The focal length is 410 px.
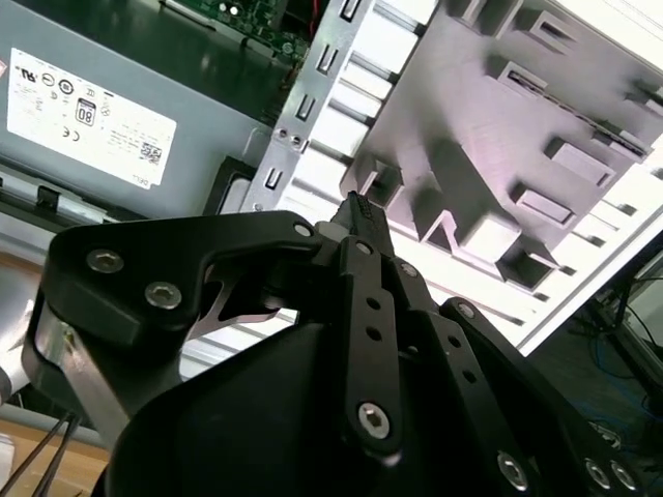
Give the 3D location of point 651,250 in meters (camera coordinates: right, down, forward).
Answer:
(0.888, 0.014, 1.123)

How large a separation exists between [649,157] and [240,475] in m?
0.433

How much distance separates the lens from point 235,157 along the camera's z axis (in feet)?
0.678

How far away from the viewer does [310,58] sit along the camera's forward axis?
16.9 centimetres

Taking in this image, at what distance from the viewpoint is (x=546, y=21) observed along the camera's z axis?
28.0cm

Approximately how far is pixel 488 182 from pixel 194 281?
337 mm

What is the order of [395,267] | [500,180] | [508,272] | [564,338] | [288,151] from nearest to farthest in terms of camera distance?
1. [395,267]
2. [288,151]
3. [500,180]
4. [508,272]
5. [564,338]

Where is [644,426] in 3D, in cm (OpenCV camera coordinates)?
(140.2, 80.7, 180.9)

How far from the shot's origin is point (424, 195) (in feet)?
1.240

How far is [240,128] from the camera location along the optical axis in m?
0.199

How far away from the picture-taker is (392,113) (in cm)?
34.1

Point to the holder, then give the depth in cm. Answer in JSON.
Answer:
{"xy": [497, 135], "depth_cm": 34.5}

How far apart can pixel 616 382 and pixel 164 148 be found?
1992 millimetres

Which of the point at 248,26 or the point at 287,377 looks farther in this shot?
the point at 248,26

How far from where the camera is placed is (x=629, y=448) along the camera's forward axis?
190.6 centimetres

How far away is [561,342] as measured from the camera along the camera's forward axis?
1.526m

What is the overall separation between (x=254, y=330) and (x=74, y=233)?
41.2cm

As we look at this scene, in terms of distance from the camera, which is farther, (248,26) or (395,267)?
(248,26)
